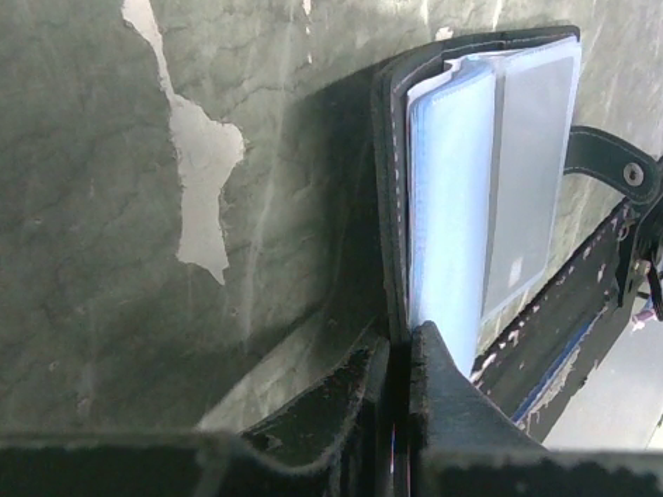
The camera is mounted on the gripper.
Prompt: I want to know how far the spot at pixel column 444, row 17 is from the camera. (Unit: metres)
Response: I'd estimate 0.163 metres.

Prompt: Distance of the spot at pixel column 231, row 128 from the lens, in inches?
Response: 4.9 inches from the camera.

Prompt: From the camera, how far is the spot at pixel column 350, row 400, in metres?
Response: Close to 0.094 metres.

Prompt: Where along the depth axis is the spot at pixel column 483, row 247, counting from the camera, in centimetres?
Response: That's 18.5 centimetres.

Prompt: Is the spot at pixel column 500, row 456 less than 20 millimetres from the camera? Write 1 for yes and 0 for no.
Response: 0

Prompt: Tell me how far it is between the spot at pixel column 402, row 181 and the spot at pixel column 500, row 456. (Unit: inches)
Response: That's roughly 3.6 inches.

